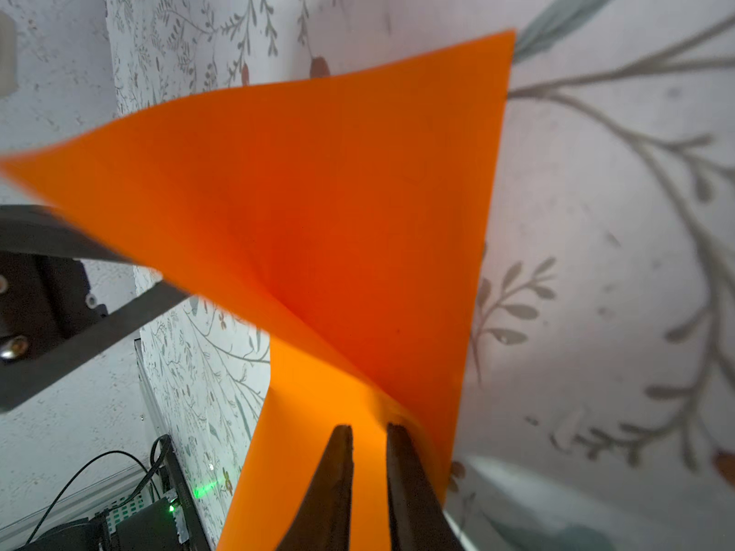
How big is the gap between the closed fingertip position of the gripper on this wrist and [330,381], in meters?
0.03

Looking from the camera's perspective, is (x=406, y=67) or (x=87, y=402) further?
(x=87, y=402)

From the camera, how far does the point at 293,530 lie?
6.0 cm

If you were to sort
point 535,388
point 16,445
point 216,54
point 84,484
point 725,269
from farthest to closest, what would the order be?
point 84,484
point 16,445
point 216,54
point 535,388
point 725,269

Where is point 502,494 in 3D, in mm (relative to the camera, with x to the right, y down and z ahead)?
(33, 49, 75)

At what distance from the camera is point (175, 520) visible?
34.7 cm

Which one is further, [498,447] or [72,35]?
[72,35]

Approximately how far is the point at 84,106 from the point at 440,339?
22.27 inches

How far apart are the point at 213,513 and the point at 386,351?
0.32 m

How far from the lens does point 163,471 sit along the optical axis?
1.299 ft

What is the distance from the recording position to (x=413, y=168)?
0.08 metres

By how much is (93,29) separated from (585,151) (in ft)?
1.91

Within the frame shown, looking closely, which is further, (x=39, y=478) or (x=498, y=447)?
(x=39, y=478)

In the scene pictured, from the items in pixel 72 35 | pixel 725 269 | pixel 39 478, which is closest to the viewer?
pixel 725 269

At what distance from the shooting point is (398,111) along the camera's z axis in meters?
0.08

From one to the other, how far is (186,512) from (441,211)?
0.44 meters

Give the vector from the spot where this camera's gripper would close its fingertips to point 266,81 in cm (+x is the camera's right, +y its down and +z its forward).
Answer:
(-4.1, -12.2, 2.8)

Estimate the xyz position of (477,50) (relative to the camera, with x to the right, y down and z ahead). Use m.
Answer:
(0.023, -0.044, 0.063)

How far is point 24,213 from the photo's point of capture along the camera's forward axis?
106 millimetres

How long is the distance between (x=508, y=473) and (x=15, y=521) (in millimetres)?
859

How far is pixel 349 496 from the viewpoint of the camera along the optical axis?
77mm

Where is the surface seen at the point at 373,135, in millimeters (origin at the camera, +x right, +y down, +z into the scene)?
(2, -36, 83)

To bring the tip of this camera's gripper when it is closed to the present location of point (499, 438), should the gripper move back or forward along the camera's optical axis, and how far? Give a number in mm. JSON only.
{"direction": "back", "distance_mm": 22}

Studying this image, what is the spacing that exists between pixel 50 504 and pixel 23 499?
4.3 centimetres

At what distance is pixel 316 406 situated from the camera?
12.6cm

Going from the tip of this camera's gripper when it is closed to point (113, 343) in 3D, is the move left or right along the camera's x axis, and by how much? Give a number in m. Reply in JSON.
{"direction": "left", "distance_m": 0.096}

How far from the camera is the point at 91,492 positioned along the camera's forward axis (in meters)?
0.59
